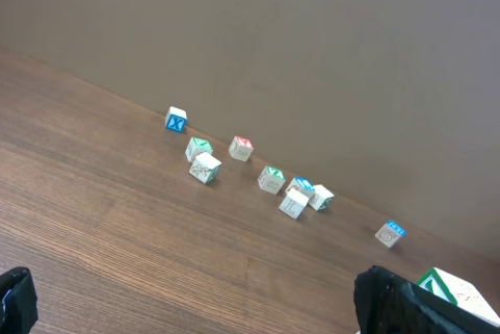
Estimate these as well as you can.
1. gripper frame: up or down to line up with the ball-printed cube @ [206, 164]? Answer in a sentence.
Move the gripper down.
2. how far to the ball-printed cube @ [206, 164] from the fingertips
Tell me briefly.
Estimated at 381 mm.
